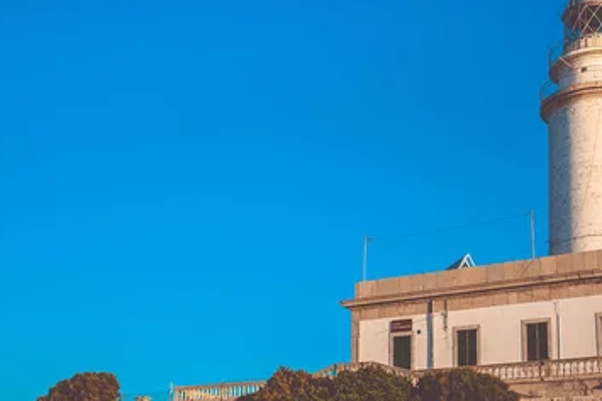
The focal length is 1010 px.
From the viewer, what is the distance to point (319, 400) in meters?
25.1

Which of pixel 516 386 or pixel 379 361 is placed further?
pixel 379 361

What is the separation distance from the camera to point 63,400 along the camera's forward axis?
2981 centimetres

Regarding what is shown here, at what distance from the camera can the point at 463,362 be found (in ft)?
96.9

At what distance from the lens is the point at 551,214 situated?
32.5m

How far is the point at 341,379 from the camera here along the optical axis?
25.9 m

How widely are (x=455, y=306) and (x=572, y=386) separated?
19.2 feet

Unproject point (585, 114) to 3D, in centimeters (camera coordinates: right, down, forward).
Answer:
(914, -274, 3245)

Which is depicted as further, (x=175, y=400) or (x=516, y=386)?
(x=175, y=400)

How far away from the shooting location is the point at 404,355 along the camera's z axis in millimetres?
31015

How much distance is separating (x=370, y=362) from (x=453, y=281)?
4.21m

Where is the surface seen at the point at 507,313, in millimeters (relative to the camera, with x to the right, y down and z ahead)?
(5996, 3269, 29219)

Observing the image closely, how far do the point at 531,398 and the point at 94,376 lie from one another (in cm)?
1307

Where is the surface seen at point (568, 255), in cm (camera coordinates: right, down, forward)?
(763, 157, 2872)

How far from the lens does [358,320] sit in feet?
106

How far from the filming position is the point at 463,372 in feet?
84.0

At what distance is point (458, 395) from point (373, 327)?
7251 millimetres

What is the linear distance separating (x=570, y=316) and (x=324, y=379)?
7235 millimetres

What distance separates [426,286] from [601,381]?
7540mm

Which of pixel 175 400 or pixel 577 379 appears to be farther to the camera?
pixel 175 400

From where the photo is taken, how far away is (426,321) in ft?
101
